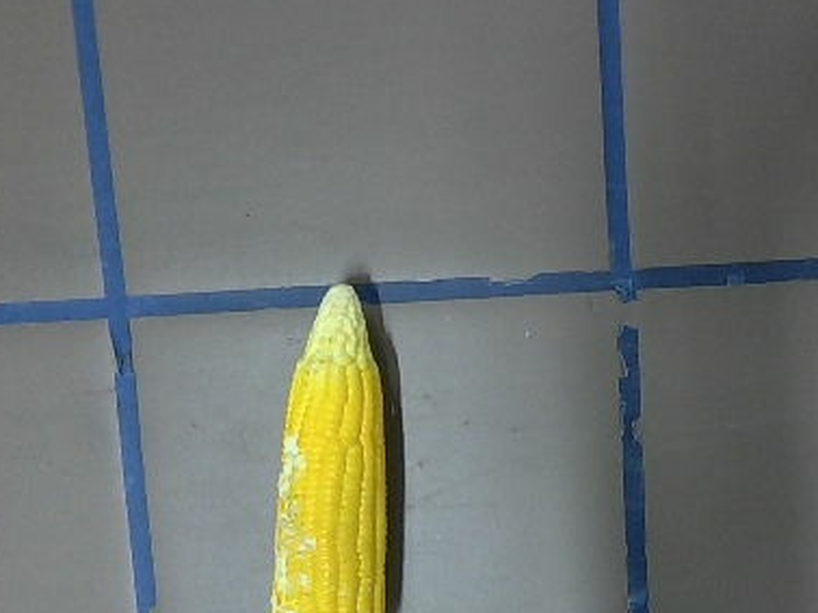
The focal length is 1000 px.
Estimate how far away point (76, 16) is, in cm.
45.8
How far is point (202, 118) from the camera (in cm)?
46.4
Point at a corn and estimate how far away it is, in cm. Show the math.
Location: (330, 527)
Edge pixels: (279, 487), (385, 491)
Size in pixels = sqrt((385 - 279)^2 + (491 - 487)^2) = 106 px
Actual size: about 4.7 cm
Distance = focal length * actual size / size in pixels = 1000 * 4.7 / 106 = 44.3 cm
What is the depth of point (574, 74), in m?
0.46
